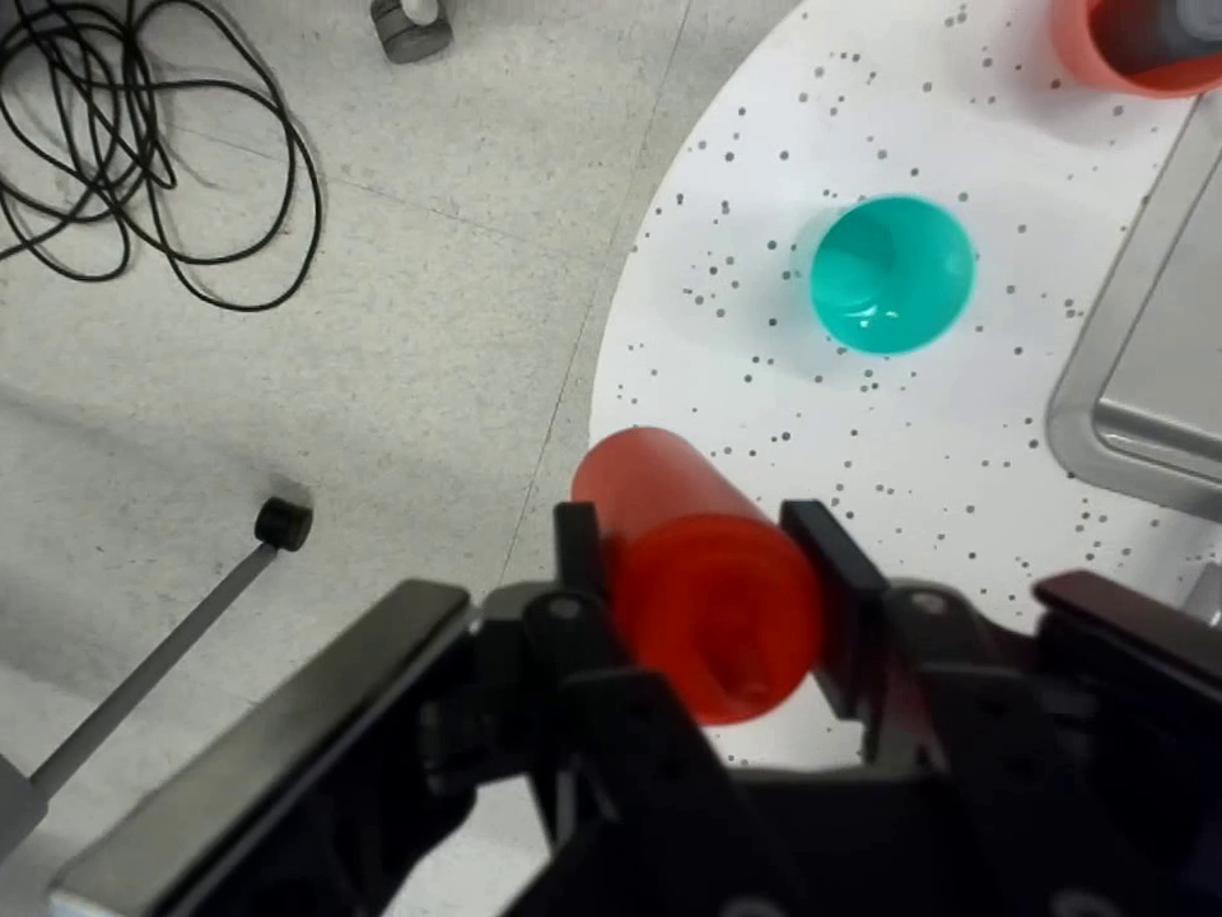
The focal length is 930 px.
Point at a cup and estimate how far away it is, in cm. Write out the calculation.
Location: (891, 274)
Edge pixels: (891, 196), (891, 355)
Size in pixels = 355 - 196 = 159 px
Actual size ≈ 4.9 cm
Depth = focal length * actual size / size in pixels = 930 * 4.9 / 159 = 28.7 cm
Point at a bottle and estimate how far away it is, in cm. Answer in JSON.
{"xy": [717, 619], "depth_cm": 14.4}
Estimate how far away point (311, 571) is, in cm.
106.1
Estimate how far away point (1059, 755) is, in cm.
9.0
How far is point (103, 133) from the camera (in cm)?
93.3
